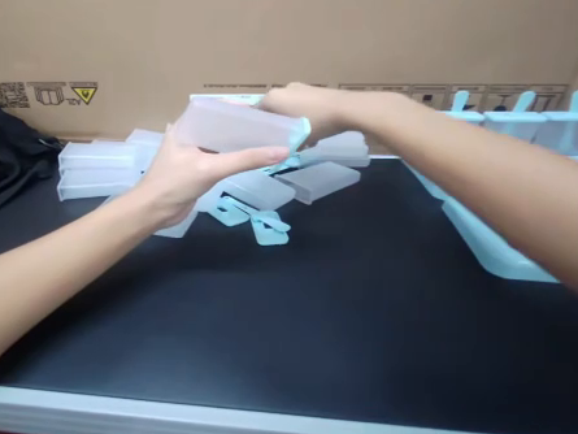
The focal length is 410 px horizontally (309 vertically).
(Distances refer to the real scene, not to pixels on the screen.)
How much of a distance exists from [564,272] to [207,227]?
25.4cm

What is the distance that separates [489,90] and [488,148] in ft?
1.01

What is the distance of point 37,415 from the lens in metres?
0.25

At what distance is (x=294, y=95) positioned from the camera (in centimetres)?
34.9

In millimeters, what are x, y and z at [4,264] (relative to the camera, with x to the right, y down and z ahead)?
(-169, 40, 234)

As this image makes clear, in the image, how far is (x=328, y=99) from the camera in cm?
32.8

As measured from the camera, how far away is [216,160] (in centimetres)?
27.4

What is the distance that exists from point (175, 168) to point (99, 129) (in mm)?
299

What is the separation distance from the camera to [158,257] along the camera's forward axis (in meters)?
0.35

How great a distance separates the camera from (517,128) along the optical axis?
0.51m

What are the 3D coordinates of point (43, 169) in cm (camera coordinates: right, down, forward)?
(-29.5, -7.0, 45.2)

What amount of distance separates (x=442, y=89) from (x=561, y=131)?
14.2cm

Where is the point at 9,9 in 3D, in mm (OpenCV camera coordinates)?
(-329, -320, 385)

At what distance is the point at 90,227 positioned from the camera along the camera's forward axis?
0.26 m

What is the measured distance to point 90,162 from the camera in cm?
43.8

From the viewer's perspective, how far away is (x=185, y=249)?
0.36m

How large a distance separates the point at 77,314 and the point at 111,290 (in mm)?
30
